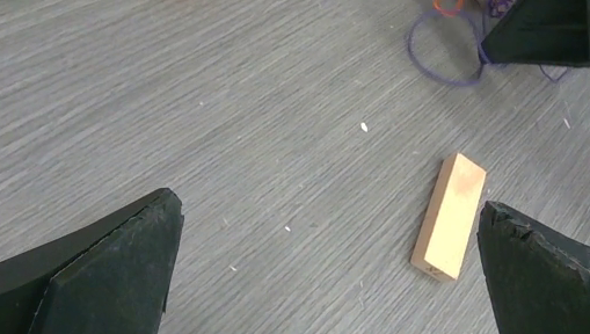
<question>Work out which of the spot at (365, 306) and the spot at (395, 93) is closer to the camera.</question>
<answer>Weighing the spot at (365, 306) against the spot at (395, 93) for camera distance, the nearer is the spot at (365, 306).</answer>
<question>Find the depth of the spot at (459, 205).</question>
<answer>As far as I can tell, the spot at (459, 205) is 28.9 centimeters from the camera.</answer>
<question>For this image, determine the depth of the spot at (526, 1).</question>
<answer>The picture puts the spot at (526, 1) at a depth of 28.7 centimeters.</answer>
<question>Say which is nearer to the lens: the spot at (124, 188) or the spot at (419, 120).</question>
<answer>Of the spot at (419, 120) and the spot at (124, 188), the one nearer the lens is the spot at (124, 188).</answer>
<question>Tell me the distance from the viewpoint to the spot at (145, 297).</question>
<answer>The spot at (145, 297) sits 12.6 centimeters from the camera.</answer>
